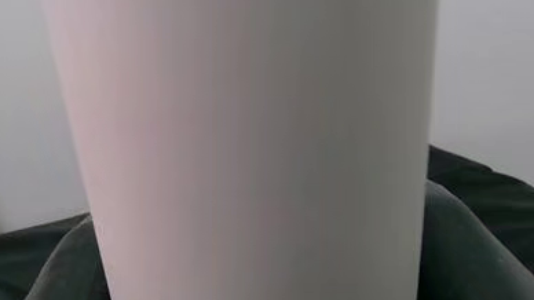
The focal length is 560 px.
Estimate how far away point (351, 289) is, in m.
0.055
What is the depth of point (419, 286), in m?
0.064
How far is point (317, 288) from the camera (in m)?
0.054
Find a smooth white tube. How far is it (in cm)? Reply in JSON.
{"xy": [220, 156], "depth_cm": 5.2}
